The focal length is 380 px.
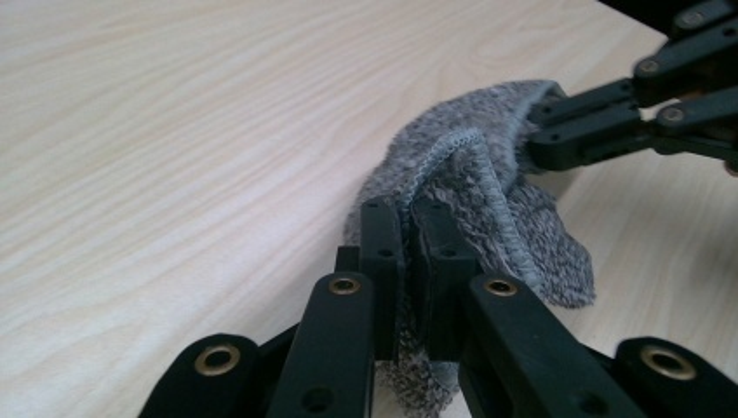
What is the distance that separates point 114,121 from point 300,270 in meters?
0.134

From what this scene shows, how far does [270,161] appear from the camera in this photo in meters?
0.203

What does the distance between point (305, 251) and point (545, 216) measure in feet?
0.337

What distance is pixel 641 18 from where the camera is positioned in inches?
16.12

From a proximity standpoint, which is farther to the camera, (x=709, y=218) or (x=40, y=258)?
(x=709, y=218)

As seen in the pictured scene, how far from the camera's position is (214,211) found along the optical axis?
0.180 m

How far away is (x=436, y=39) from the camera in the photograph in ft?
1.001

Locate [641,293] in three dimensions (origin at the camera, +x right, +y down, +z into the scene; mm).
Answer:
(143, 44, 194)

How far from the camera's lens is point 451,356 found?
0.081 meters

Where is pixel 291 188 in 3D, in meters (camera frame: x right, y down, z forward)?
(-0.039, -0.010, 0.195)

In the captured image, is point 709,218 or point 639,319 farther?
point 709,218

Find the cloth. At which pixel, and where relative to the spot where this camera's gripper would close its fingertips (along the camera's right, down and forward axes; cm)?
(470, 201), offset (2.0, -0.9, 0.0)

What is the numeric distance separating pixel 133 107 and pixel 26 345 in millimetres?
129

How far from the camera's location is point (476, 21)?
336 millimetres

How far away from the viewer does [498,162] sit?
0.377 ft

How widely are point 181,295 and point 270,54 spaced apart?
174mm

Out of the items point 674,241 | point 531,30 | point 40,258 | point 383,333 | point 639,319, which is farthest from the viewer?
point 531,30

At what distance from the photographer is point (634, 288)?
0.196 metres
